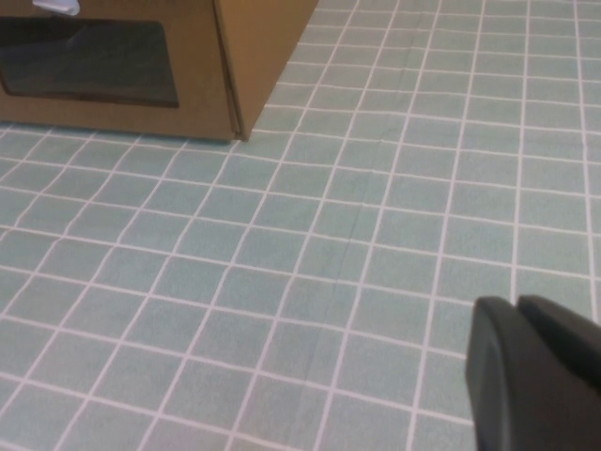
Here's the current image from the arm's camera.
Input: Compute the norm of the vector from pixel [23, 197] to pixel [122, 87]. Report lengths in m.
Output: roughly 0.132 m
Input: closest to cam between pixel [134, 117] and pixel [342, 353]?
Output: Going with pixel [342, 353].
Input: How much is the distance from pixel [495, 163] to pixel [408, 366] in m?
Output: I get 0.221 m.
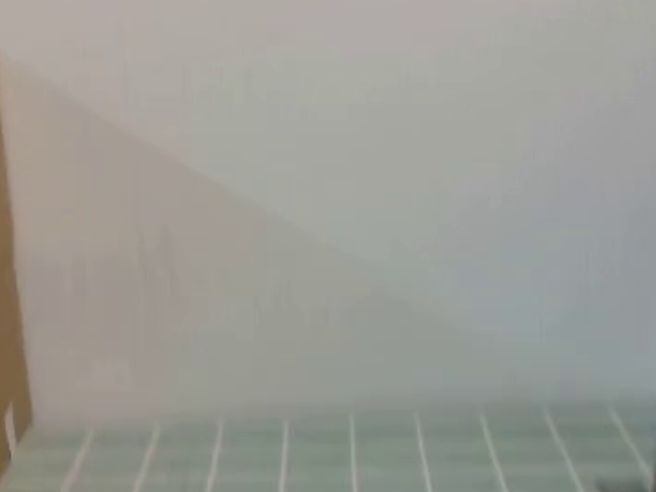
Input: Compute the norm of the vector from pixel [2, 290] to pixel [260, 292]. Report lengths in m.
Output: roughly 0.186 m
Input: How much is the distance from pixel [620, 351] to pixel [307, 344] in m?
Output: I get 0.242 m.
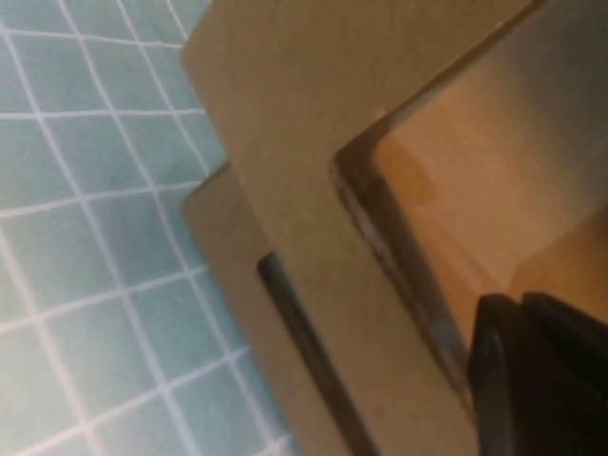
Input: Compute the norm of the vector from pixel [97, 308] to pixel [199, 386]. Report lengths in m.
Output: roughly 0.059 m
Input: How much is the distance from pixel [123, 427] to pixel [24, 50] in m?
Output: I get 0.185 m.
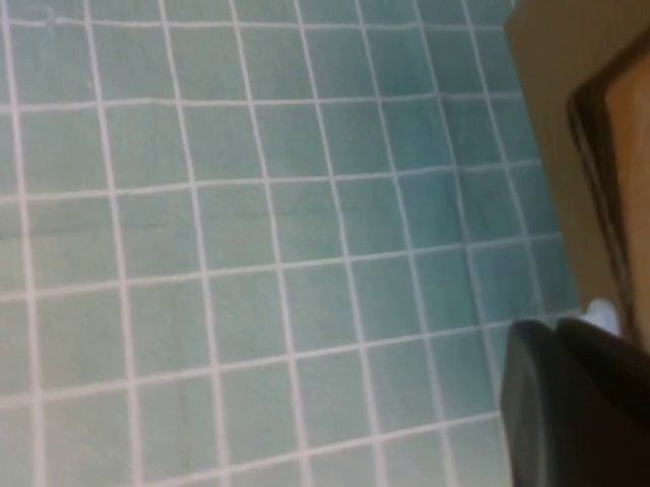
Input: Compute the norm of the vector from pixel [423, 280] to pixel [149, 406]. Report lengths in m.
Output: roughly 0.166 m
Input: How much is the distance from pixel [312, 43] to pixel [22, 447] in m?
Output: I get 0.272 m.
